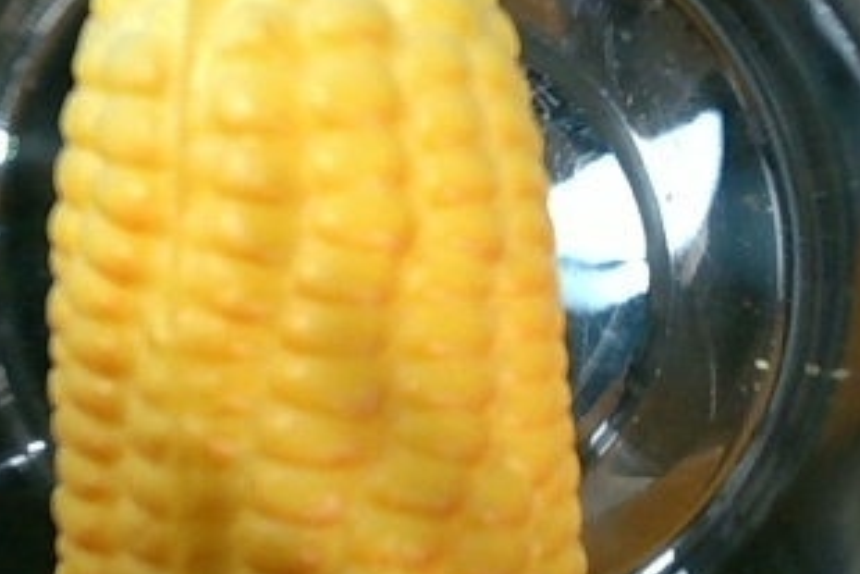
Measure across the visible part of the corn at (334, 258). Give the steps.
Physical span: about 4.2 cm
Edge pixels: (50, 268), (552, 251)
Span in pixels = sqrt((552 - 50)^2 + (268 - 251)^2) = 502 px
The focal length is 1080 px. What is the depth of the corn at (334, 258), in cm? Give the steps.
Distance from the camera = focal length * physical span / span in pixels = 1080 * 4.2 / 502 = 9.0 cm
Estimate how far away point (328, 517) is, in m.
0.085
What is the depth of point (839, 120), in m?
0.190
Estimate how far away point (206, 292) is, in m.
0.083
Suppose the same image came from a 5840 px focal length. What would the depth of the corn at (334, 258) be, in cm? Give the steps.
Distance from the camera = focal length * physical span / span in pixels = 5840 * 4.2 / 502 = 48.9 cm
